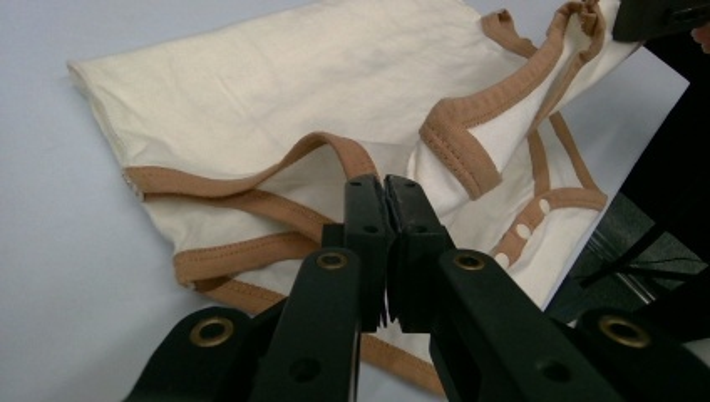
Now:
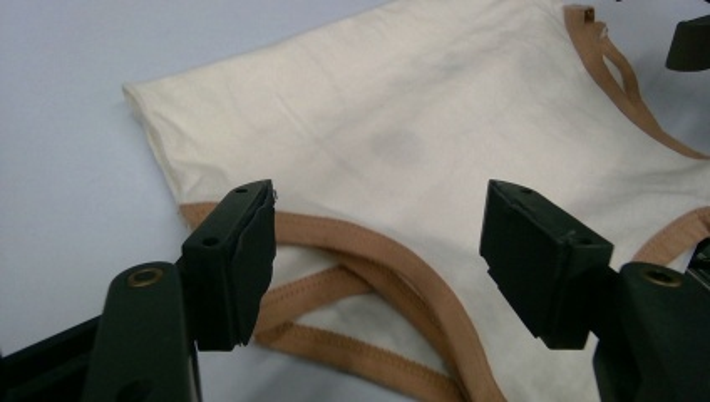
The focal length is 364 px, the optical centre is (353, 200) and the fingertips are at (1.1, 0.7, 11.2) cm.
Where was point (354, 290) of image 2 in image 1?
[287, 255]
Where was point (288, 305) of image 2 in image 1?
[227, 262]
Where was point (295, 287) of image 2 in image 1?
[235, 248]
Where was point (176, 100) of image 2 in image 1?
[121, 77]
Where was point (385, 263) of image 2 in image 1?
[313, 231]
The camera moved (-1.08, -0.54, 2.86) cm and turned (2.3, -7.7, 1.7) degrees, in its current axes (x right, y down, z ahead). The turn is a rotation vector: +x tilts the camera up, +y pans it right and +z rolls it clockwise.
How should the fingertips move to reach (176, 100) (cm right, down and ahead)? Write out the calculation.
Same point in image 1: (121, 77)
Lens distortion: small
Corrected for the turn = (121, 77) rotated by (-2.3, 7.7, -1.7) degrees = (184, 107)
Parallax in x = 184 - 176 = 8 px, too small to triangulate
Depth by eye ≈ 16.7 cm
Right of the camera = (x - centre x) * depth / focal length = (176 - 353) * 16.7 / 364 = -8.1 cm
Down from the camera = (y - centre y) * depth / focal length = (100 - 200) * 16.7 / 364 = -4.6 cm
From the fingertips = (right, down, depth) - fingertips = (-8.1, -4.6, 16.7) - (1.1, 0.7, 11.2) = (-9.2, -5.3, 5.5) cm
Is that point where the fingertips would close? no
